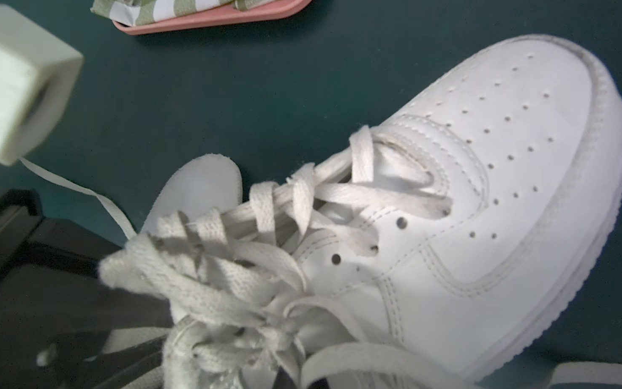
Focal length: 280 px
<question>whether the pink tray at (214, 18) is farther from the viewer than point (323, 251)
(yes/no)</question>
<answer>Yes.</answer>
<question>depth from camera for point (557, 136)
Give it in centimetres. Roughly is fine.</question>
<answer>11 centimetres.</answer>
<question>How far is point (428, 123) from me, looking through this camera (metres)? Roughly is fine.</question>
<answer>0.12 metres.</answer>
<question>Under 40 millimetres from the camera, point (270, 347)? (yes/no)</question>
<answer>No.</answer>
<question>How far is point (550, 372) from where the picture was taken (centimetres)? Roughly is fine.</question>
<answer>15 centimetres.</answer>
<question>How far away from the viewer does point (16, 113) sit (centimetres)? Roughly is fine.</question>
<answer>7 centimetres.</answer>
